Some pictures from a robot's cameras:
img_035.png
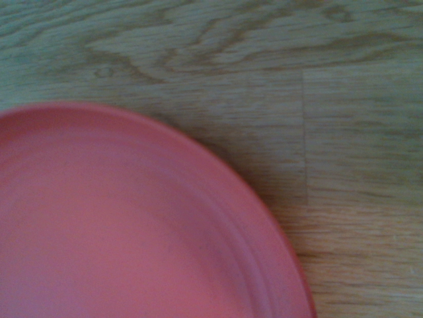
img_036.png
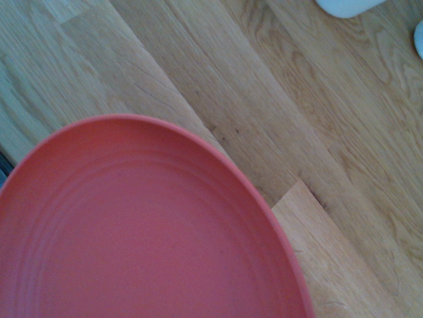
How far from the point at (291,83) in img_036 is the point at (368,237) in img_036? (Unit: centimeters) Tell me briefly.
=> Approximately 18.8 centimeters.
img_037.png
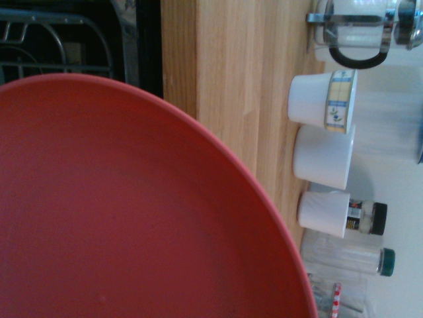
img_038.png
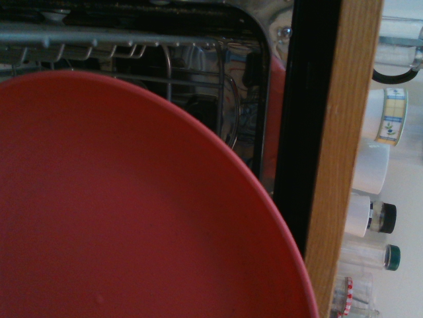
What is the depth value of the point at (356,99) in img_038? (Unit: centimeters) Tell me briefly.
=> Around 28.3 centimeters.
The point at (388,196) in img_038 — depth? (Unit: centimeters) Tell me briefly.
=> Close to 90.9 centimeters.
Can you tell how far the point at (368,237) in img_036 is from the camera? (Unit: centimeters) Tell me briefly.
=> About 44.3 centimeters from the camera.
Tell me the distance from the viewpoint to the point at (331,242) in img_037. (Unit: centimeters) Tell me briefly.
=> That's 85.0 centimeters.
